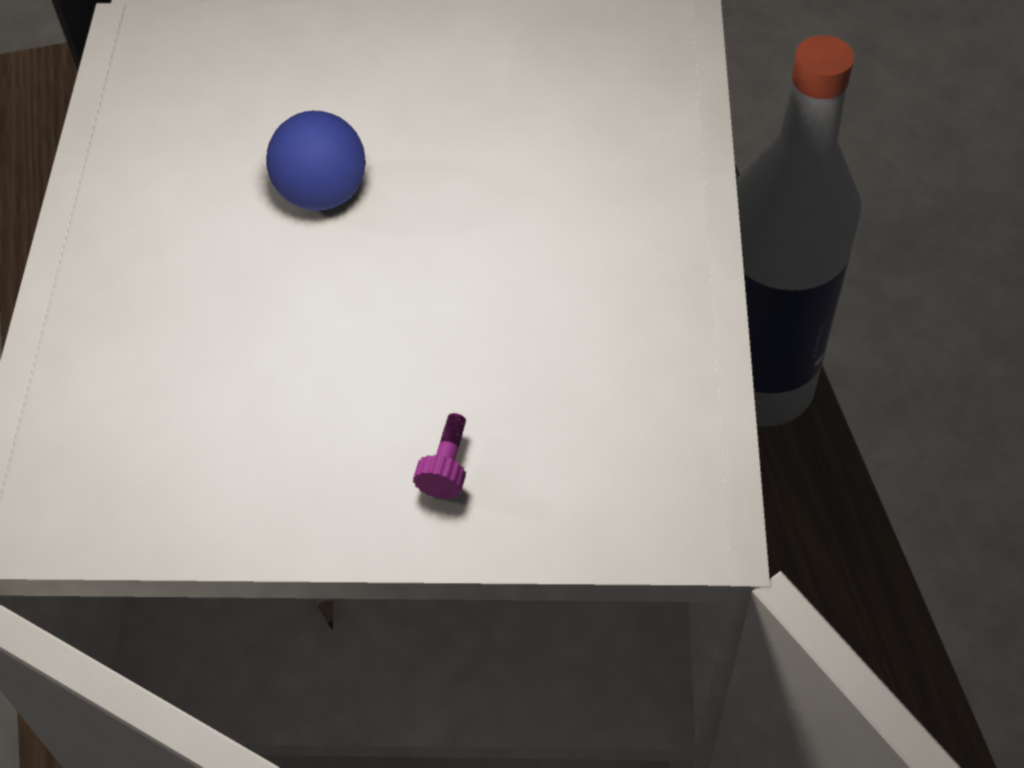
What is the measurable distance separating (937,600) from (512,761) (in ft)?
3.854

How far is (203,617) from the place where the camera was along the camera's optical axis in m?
0.722

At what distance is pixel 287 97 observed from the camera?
685 millimetres

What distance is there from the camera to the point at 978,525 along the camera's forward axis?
1949 mm

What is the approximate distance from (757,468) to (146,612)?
0.329m

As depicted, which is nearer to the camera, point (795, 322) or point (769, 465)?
point (795, 322)

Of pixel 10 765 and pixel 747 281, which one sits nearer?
pixel 747 281

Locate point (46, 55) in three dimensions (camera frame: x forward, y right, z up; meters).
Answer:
(1.217, -0.387, 0.273)

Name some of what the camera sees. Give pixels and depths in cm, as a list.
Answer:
- ball (315,160): 61.2 cm
- bottle (798,233): 83.4 cm

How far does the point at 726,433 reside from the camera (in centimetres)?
57.4

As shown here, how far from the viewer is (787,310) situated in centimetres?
88.5

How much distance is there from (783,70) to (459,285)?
1.940 meters

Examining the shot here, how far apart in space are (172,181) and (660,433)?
0.826 ft

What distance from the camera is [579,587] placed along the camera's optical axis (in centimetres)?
54.2

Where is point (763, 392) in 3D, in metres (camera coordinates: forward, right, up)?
(0.960, 0.165, -0.006)

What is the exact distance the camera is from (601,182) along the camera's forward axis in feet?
2.132

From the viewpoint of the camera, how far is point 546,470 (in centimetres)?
56.7

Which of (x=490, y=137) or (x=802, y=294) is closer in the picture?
(x=490, y=137)
